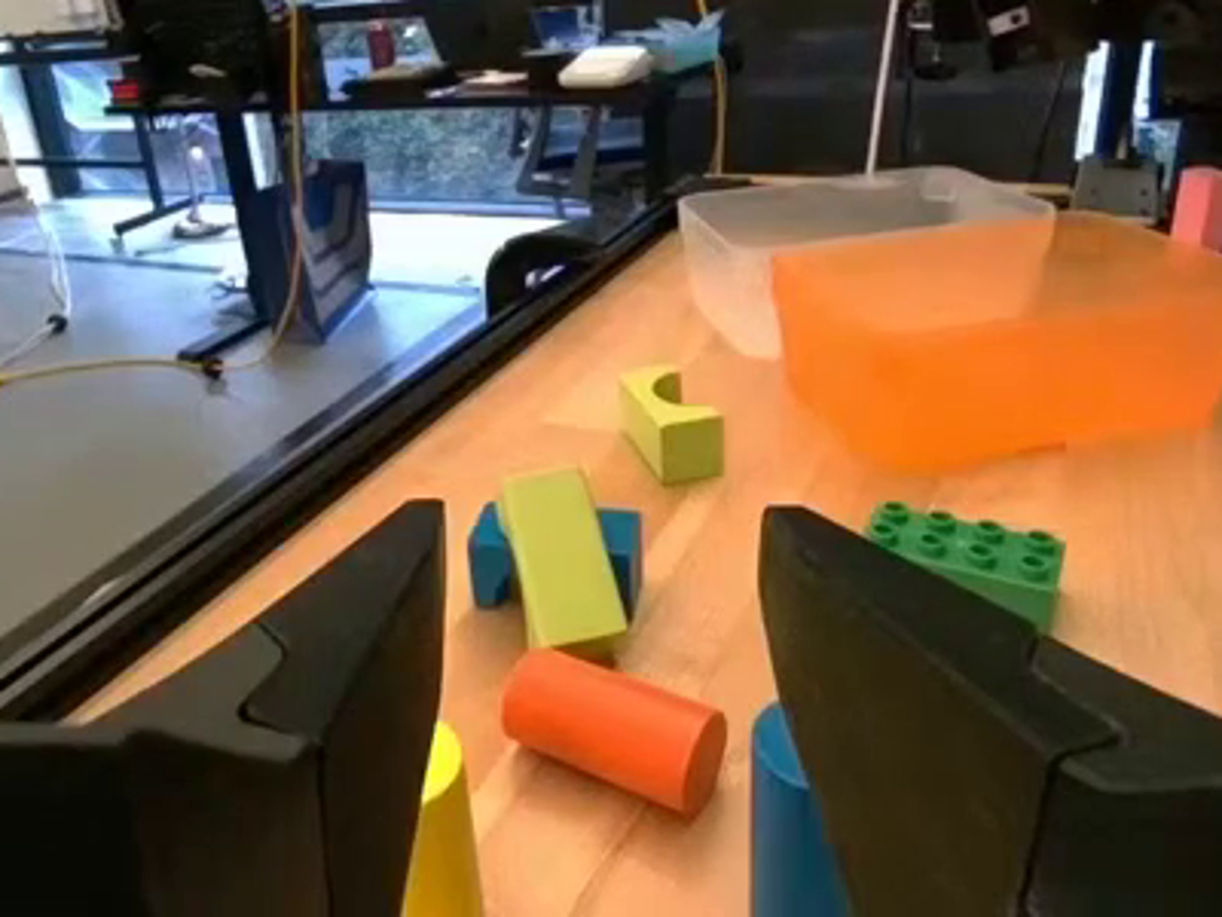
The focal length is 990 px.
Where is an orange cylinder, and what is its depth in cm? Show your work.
Position in the image: (597, 719)
Edges: (509, 690), (715, 767)
Size in pixels = sqrt((715 - 509)^2 + (767 - 690)^2) = 220 px
True size: about 6.2 cm
Distance from the camera = focal length * true size / size in pixels = 990 * 6.2 / 220 = 27.9 cm
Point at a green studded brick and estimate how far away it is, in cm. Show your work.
Position in the image: (1006, 563)
Edges: (894, 502), (1058, 590)
Size in pixels = sqrt((1058 - 894)^2 + (590 - 502)^2) = 186 px
True size: about 6.2 cm
Distance from the camera = focal length * true size / size in pixels = 990 * 6.2 / 186 = 33.0 cm
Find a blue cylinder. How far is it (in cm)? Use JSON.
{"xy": [795, 872], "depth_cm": 22.1}
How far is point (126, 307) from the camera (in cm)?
343.9
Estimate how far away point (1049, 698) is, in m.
0.06
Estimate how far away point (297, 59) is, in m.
2.28
